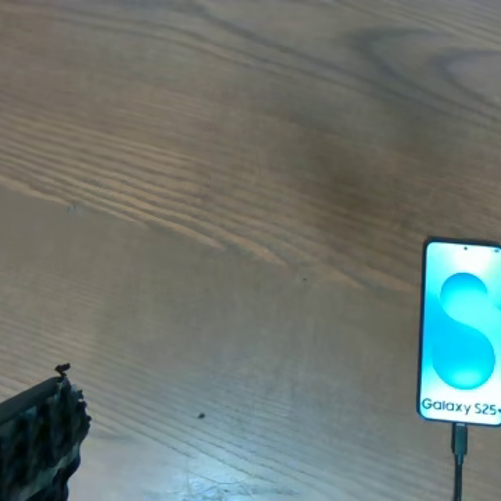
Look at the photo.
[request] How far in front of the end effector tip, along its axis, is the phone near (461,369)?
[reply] approx. 23.5 centimeters
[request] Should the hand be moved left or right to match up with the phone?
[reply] right
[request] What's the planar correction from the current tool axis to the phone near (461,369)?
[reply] right: 13.8 centimeters, then down: 19.2 centimeters
